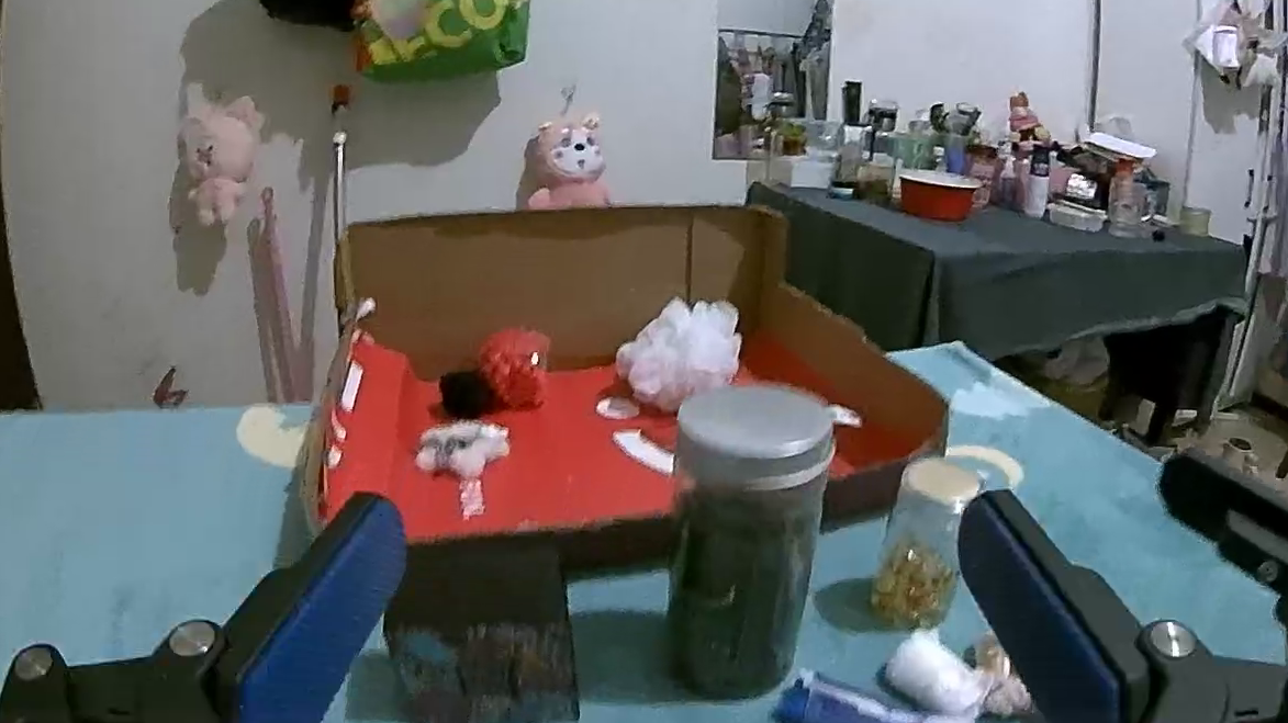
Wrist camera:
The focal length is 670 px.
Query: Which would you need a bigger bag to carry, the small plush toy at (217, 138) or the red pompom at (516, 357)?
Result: The small plush toy.
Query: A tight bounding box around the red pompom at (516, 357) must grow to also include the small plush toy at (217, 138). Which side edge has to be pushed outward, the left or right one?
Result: Left.
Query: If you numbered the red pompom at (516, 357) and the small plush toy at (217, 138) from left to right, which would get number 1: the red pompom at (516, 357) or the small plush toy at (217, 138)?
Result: The small plush toy.
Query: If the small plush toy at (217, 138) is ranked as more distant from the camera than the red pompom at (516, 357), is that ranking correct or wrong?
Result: Correct.
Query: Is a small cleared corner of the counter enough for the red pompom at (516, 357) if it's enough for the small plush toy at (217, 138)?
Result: Yes.
